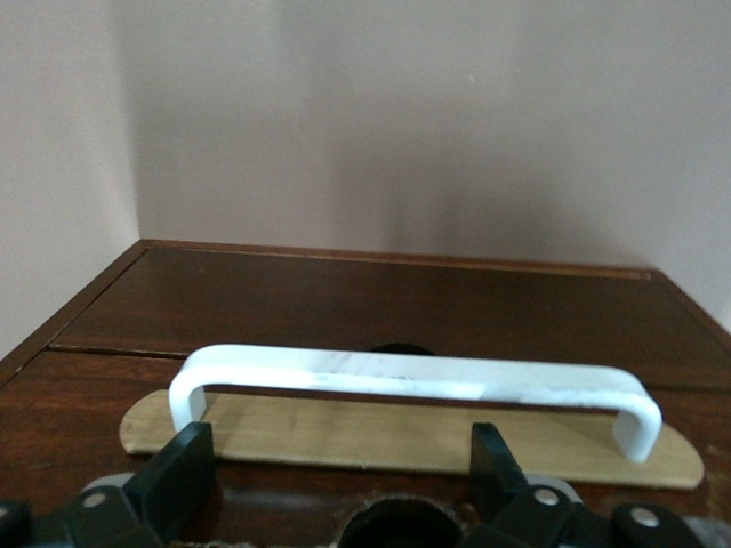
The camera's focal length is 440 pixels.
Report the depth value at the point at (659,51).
22.7 cm
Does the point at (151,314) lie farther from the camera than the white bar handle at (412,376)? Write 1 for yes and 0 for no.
1
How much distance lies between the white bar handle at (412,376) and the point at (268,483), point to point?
5.9 cm
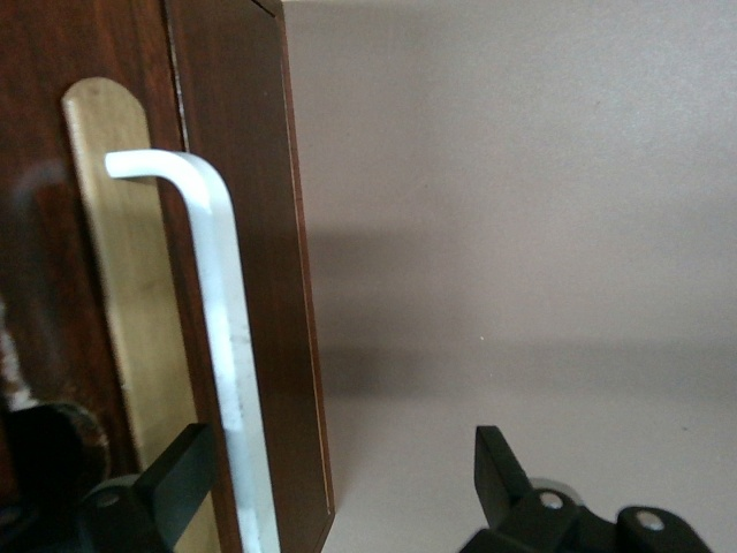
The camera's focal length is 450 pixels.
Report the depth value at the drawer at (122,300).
13.3 cm
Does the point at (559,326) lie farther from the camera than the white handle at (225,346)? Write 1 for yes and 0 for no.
1
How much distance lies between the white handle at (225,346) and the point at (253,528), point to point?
6.5 cm
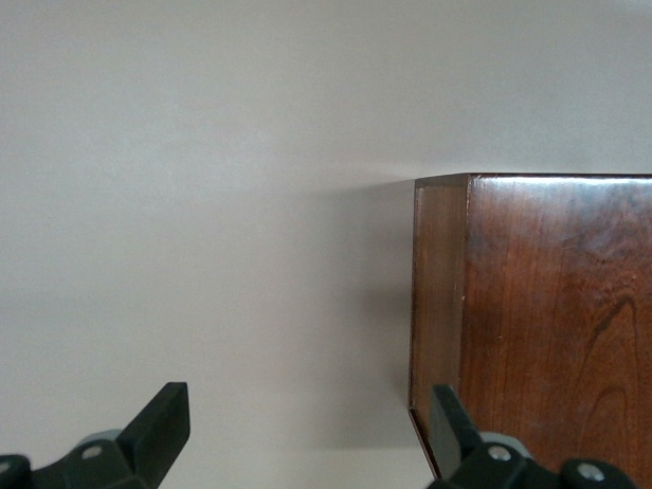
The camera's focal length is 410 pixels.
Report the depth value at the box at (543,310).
37.7 cm
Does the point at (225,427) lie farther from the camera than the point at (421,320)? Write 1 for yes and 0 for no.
1
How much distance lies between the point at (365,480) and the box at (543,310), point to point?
42.2 cm
